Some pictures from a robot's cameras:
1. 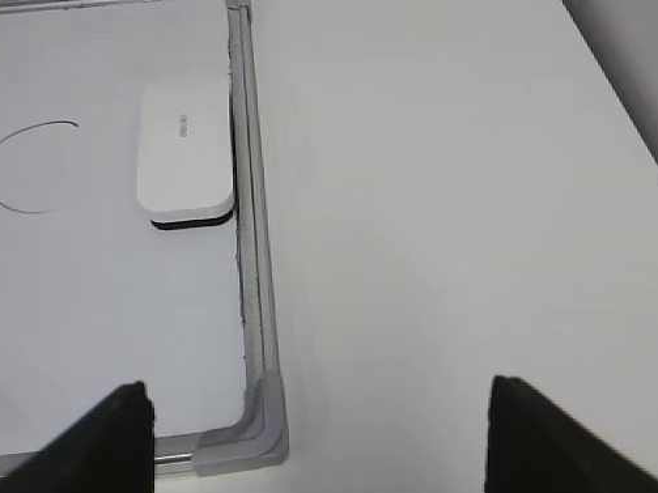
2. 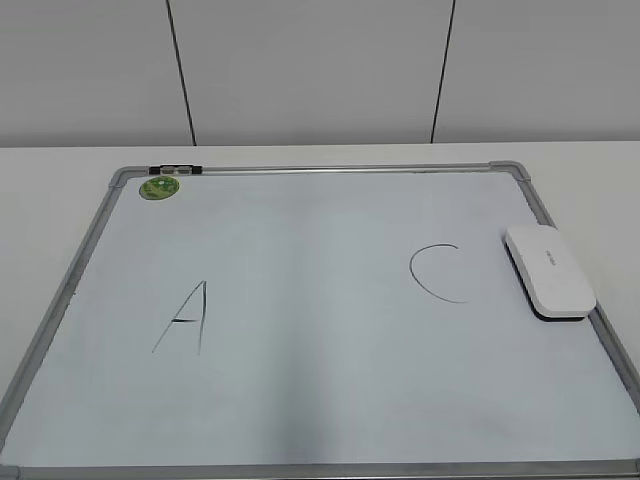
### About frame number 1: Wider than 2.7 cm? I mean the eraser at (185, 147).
yes

